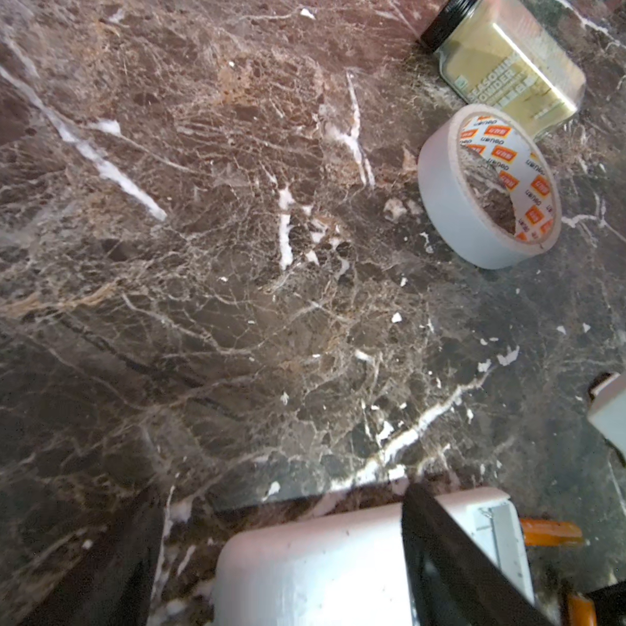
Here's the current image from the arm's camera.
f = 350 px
(1) Pushed sideways the long way to the frame's border, which border does the beige seasoning jar near [507, 68] hit, right or left?
Solution: Left.
(2) If the gripper is at the image centre, which way, right or left, must it move in the image to reach the beige seasoning jar near [507, 68]?
Solution: Right.
